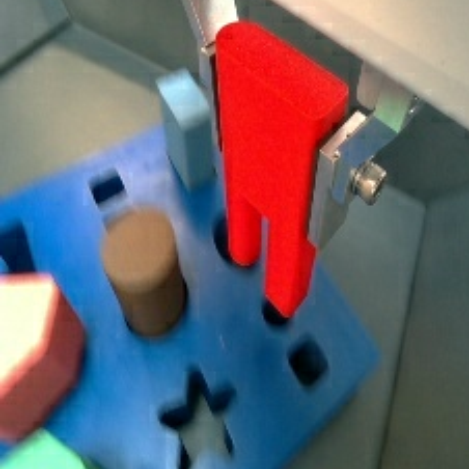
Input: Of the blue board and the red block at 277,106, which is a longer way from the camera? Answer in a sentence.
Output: Of the blue board and the red block at 277,106, the one with the larger depth is the blue board.
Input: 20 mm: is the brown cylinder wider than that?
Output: yes
